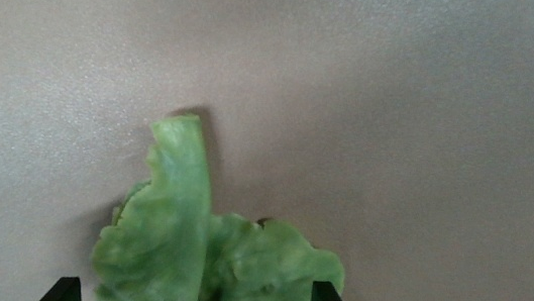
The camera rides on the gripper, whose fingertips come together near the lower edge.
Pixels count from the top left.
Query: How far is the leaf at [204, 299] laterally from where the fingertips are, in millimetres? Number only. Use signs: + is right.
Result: 4
